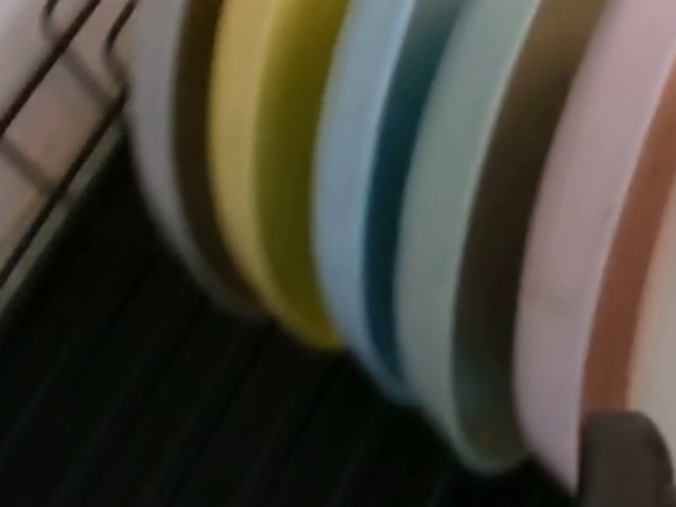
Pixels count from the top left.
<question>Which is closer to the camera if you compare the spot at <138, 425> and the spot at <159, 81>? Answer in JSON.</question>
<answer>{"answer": "spot at <159, 81>"}</answer>
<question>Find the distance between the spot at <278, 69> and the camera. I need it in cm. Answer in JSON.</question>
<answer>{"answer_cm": 27.9}</answer>
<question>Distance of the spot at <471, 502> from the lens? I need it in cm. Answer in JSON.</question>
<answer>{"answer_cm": 40.7}</answer>
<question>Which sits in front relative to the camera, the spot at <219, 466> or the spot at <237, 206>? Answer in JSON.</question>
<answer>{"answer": "spot at <237, 206>"}</answer>
